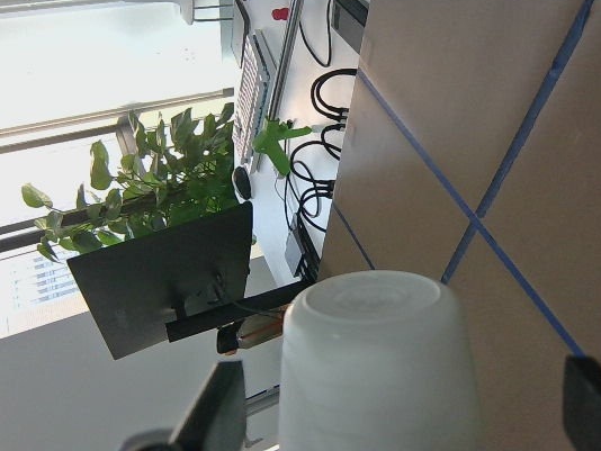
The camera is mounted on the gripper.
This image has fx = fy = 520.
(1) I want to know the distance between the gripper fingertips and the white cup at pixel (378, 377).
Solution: Around 0.7 in.
